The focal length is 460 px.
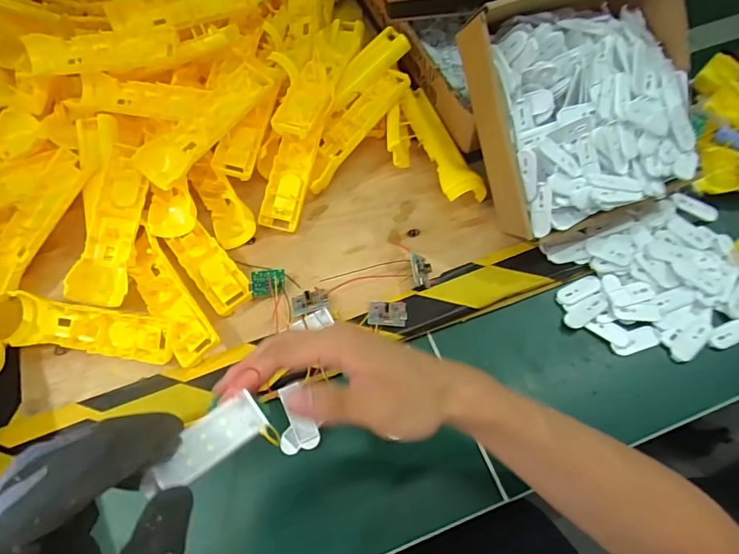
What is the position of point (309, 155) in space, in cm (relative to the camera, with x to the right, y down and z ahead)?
(-6.4, -13.1, 49.4)

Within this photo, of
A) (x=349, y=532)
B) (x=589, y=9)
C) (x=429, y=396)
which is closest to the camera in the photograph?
(x=429, y=396)

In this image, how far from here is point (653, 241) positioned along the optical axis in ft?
1.519

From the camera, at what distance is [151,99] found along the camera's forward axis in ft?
1.638

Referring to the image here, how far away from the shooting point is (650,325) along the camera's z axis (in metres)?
0.448

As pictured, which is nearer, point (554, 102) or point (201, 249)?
point (554, 102)

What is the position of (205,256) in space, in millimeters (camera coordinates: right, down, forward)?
(-168, -21, 471)

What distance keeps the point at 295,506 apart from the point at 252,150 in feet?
1.165

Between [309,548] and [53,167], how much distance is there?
44.2 cm

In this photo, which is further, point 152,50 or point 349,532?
point 152,50

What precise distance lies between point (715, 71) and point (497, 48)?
337 mm

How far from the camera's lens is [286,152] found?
49.6cm

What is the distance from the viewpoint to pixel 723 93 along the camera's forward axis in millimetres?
535

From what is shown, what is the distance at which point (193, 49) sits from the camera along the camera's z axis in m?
0.488

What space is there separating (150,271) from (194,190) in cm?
10.1

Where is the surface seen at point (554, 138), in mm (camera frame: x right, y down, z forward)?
(167, -125, 415)

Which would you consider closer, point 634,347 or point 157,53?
point 634,347

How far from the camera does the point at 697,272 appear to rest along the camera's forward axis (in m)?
0.453

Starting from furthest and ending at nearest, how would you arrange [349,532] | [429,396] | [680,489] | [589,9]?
[589,9]
[349,532]
[680,489]
[429,396]

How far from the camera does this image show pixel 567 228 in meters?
0.423

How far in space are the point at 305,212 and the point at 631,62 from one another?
347mm

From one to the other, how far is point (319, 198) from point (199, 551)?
353mm

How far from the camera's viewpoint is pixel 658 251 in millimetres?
458
